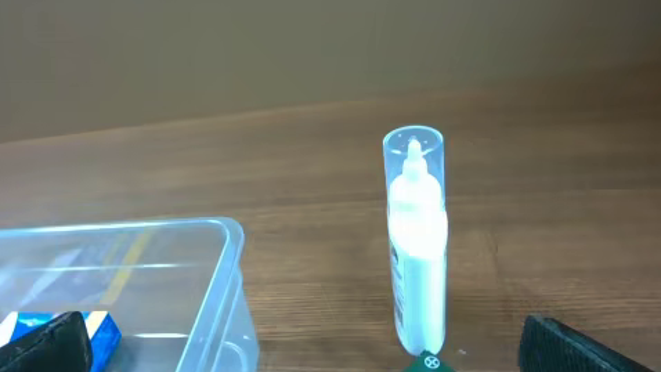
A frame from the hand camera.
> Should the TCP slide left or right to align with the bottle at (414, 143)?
Right
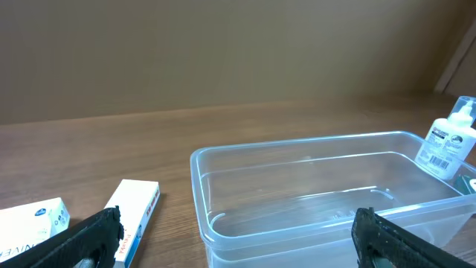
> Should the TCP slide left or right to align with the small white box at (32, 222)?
Left
